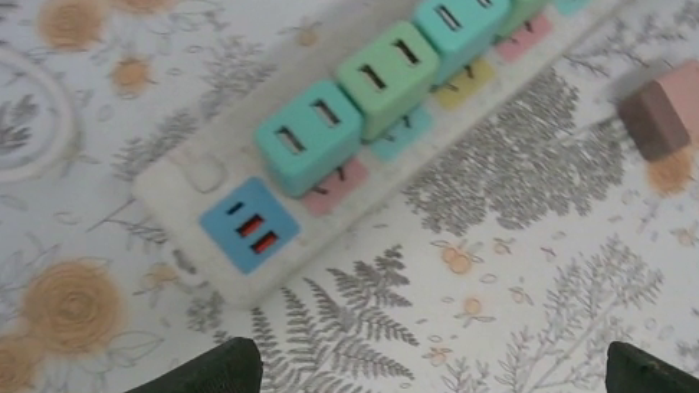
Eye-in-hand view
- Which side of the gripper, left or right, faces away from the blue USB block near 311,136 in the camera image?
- Right
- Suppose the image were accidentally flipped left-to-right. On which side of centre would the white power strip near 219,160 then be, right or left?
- Right
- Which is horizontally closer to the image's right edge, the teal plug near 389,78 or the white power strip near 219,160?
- The teal plug
